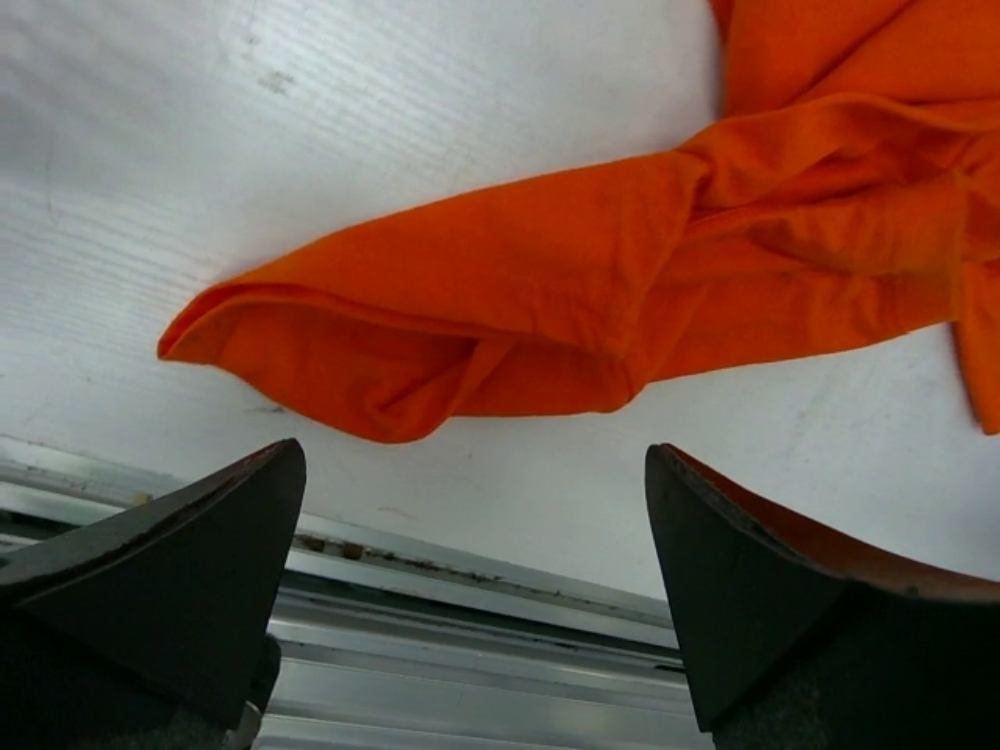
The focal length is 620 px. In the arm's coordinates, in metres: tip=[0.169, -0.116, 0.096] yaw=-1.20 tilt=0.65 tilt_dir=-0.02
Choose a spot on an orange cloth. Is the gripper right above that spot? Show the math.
Orange cloth: pixel (824, 219)
Spot straight below the gripper: (427, 373)
Gap right in the picture ≈ 0.118 m
Gap up in the picture ≈ 0.054 m
Picture right, in the arm's axes = (cos(yaw), sin(yaw)) = (cos(-1.20), sin(-1.20)) = (0.362, -0.932)
Picture up, in the arm's axes = (-sin(yaw), cos(yaw)) = (0.932, 0.362)
Move = gap right · picture right + gap up · picture up = 0.118 · (0.362, -0.932) + 0.054 · (0.932, 0.362) = (0.093, -0.090) m
Goal = tip + move = (0.169, -0.116) + (0.093, -0.090) = (0.262, -0.206) m
Length of the move = √(0.093² + (-0.090)²) = 0.129 m
Lined up (within 0.02 m)? 0.129 ≥ 0.02, so no
